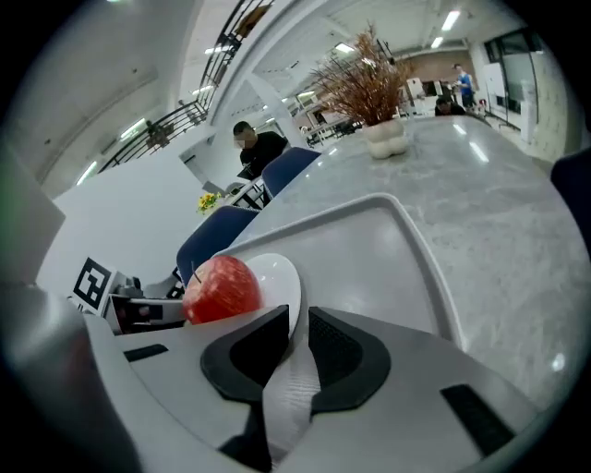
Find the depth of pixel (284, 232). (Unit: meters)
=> 0.220 meters.
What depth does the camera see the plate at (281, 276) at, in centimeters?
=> I'd estimate 16.4 centimeters.
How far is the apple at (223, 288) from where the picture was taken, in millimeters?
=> 106 millimeters, roughly.
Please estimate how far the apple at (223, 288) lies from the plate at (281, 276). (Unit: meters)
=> That's roughly 0.073 meters.
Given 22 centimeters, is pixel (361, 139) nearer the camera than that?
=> No.
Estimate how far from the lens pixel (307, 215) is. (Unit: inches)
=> It's 10.5 inches away.
